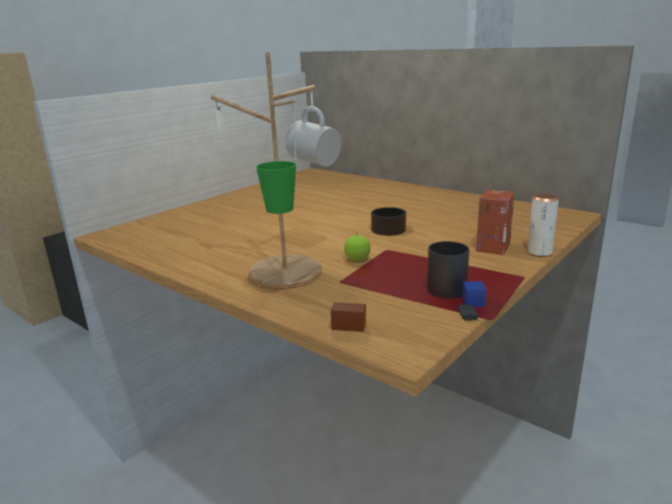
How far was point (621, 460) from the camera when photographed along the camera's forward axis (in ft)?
5.37

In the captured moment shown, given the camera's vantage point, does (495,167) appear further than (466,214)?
Yes

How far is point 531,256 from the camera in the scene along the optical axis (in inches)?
47.14

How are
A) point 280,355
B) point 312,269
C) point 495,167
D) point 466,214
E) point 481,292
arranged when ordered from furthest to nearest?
1. point 280,355
2. point 495,167
3. point 466,214
4. point 312,269
5. point 481,292

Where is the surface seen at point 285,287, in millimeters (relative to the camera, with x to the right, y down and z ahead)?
(-103, 73, 1088)

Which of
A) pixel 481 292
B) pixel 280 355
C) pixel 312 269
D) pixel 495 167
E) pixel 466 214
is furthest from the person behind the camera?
pixel 280 355

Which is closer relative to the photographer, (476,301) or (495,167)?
(476,301)

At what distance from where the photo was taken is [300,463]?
167.8 centimetres

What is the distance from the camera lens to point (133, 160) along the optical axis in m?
1.51

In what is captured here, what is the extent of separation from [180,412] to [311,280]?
3.313 feet

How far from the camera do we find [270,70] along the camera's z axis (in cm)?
100.1

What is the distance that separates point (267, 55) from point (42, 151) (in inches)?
74.21

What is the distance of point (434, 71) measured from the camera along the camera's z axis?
5.351 ft

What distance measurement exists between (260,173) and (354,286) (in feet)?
1.03

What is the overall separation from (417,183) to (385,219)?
1.655ft

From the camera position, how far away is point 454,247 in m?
1.06

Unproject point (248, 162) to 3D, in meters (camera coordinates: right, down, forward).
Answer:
(-0.302, -0.308, 1.842)

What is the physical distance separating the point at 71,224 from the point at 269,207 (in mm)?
750

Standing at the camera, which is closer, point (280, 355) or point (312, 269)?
point (312, 269)

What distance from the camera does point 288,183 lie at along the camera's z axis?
0.93m

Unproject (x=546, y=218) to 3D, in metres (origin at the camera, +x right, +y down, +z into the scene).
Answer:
(0.455, -0.072, 1.155)

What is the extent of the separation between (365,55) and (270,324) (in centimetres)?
113.6

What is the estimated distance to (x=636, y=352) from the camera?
2173mm
